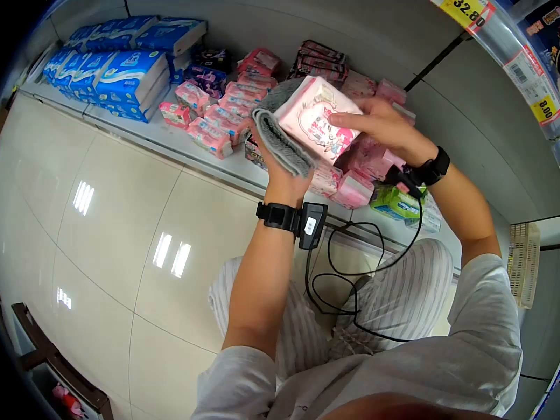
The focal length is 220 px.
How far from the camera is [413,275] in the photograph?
384mm

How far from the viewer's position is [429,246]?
38.6 cm

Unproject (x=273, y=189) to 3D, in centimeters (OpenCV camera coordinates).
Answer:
(-1.0, -3.1, 32.1)

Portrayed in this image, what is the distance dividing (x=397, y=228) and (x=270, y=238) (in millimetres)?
515

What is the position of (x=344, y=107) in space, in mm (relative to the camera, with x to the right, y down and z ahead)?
(84, -141, 259)

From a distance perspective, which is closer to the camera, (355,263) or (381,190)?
(381,190)

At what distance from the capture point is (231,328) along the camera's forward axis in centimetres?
27.5

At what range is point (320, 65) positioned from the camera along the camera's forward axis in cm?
46.9

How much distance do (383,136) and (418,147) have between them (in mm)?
54

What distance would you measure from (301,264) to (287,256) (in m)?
0.44

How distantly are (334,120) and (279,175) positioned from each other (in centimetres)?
11.0

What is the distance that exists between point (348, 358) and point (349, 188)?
1.289 feet

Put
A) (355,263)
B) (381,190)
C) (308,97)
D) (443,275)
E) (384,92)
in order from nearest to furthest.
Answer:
1. (308,97)
2. (443,275)
3. (384,92)
4. (381,190)
5. (355,263)

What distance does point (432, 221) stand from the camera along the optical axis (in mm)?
567

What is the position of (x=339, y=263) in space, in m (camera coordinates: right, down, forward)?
(0.226, 0.205, 0.783)

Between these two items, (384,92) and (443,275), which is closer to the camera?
(443,275)

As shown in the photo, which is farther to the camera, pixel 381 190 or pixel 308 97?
pixel 381 190

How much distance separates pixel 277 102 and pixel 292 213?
0.19 m

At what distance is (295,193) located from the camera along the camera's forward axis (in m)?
0.33

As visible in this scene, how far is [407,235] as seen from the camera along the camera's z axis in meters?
0.63

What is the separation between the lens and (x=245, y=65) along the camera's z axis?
0.58m

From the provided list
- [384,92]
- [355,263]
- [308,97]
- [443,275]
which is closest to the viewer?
[308,97]

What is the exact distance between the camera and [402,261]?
16.54 inches
